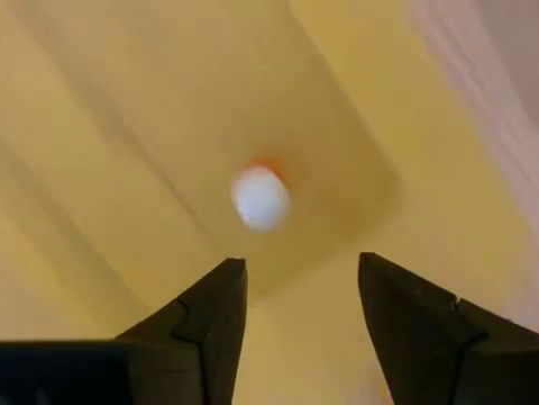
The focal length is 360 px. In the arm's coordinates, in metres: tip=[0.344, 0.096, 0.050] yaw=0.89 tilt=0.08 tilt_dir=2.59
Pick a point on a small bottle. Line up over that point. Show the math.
Small bottle: at (261, 197)
Where the gripper would land: (295, 214)
Error right in the picture ≈ -0.013 m
Error up in the picture ≈ 0.018 m
Picture right, in the arm's axes = (cos(yaw), sin(yaw)) = (cos(0.89), sin(0.89)) = (0.629, 0.777)
Picture up, in the arm's axes = (-sin(yaw), cos(yaw)) = (-0.777, 0.629)
Move = error right × picture right + error up × picture up = -0.013 × (0.629, 0.777) + 0.018 × (-0.777, 0.629) = (-0.022, 0.001) m
Target = tip + move = (0.344, 0.096) + (-0.022, 0.001) = (0.322, 0.097) m
Length of the move = √((-0.022)² + 0.001²) = 0.022 m
Lined up before moving (within 0.02 m)? 0.022 ≥ 0.02, so no
